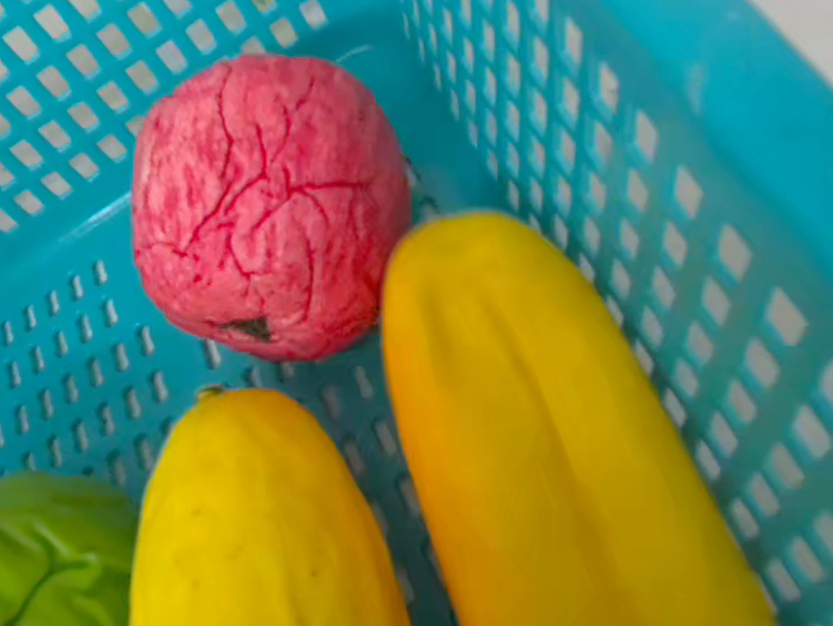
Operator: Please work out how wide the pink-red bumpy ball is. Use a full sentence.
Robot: Width-wise, the pink-red bumpy ball comes in at 6.4 cm.
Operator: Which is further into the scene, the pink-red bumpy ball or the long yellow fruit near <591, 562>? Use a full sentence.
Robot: Comparing the long yellow fruit near <591, 562> and the pink-red bumpy ball, the more distant object is the pink-red bumpy ball.
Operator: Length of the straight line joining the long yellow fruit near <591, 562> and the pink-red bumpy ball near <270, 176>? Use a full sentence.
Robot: From the long yellow fruit near <591, 562> to the pink-red bumpy ball near <270, 176> it is 9.5 cm.
